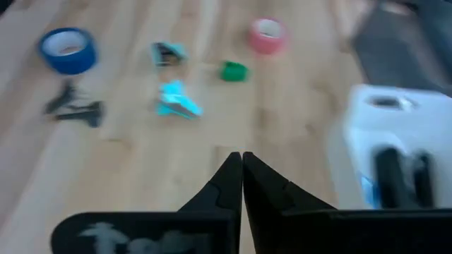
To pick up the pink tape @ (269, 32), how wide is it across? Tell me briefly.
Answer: Measured across, the pink tape @ (269, 32) comes to 5.7 centimeters.
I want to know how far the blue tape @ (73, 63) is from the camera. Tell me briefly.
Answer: The distance between the lens and the blue tape @ (73, 63) is 28.0 centimeters.
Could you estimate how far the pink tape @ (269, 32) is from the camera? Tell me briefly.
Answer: In camera coordinates, the pink tape @ (269, 32) has a depth of 36.5 centimeters.
